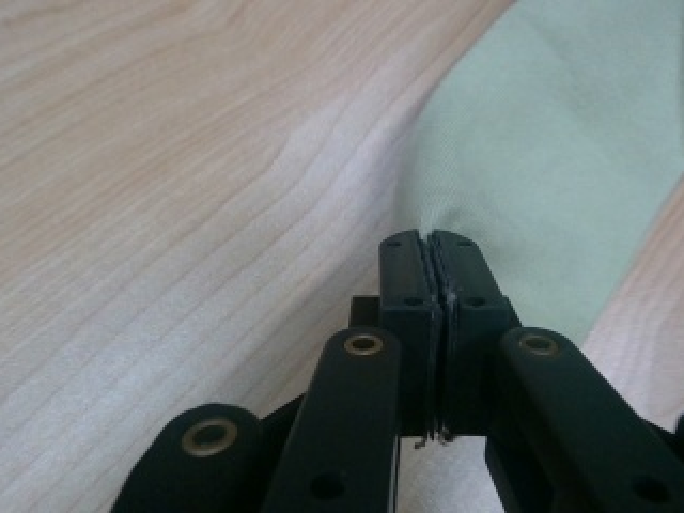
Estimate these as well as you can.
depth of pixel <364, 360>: 7 cm
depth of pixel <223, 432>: 6 cm
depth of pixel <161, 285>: 13 cm
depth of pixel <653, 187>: 14 cm
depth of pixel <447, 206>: 11 cm
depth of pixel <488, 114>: 13 cm
